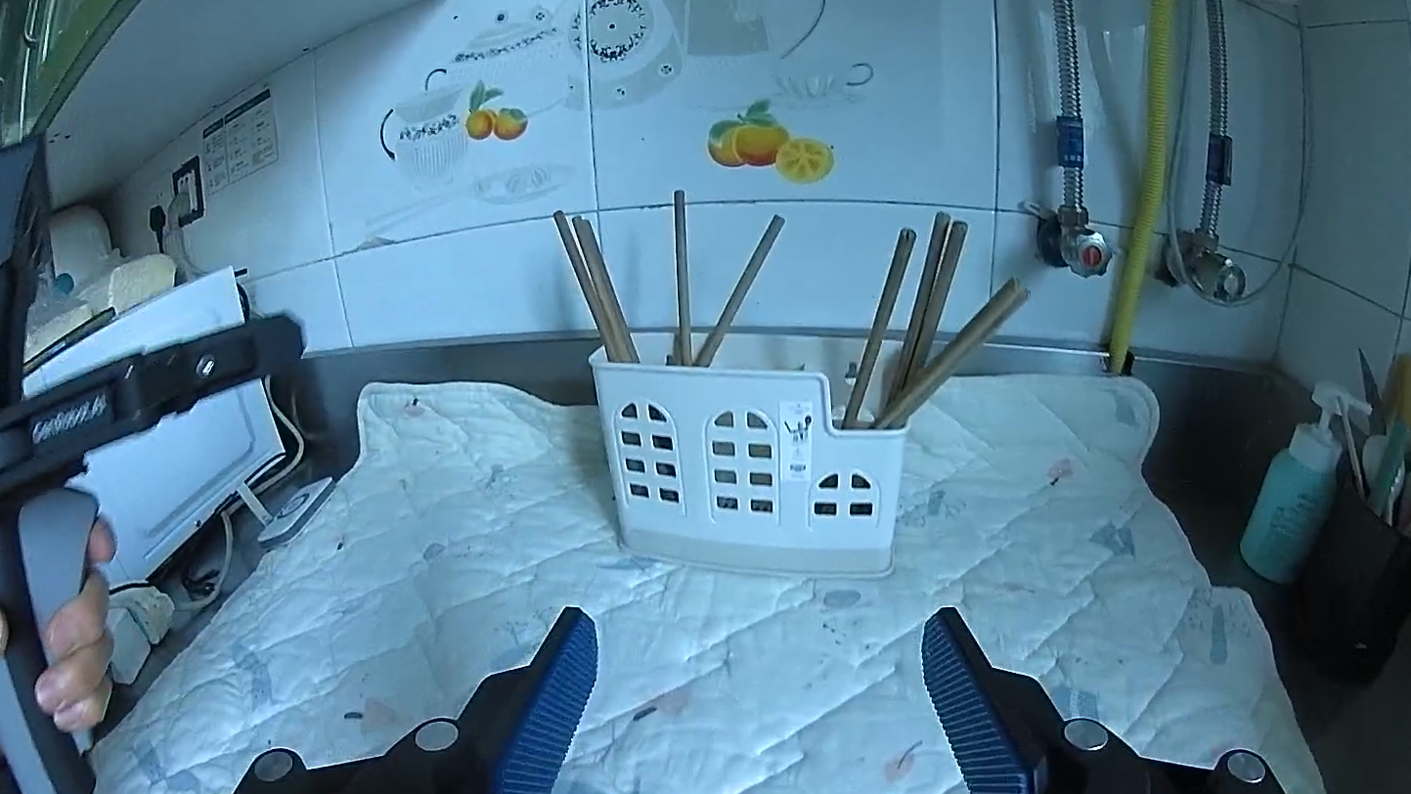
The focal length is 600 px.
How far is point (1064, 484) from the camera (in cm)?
46.7
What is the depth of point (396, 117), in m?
0.431
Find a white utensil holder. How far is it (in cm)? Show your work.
Position in the image: (732, 467)
Edges: (606, 447), (901, 461)
Size in pixels = sqrt((901 - 606)^2 + (461 - 447)^2) = 295 px
Real size ≈ 18.5 cm
Depth = focal length * real size / size in pixels = 600 * 18.5 / 295 = 37.6 cm
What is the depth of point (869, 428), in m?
0.343
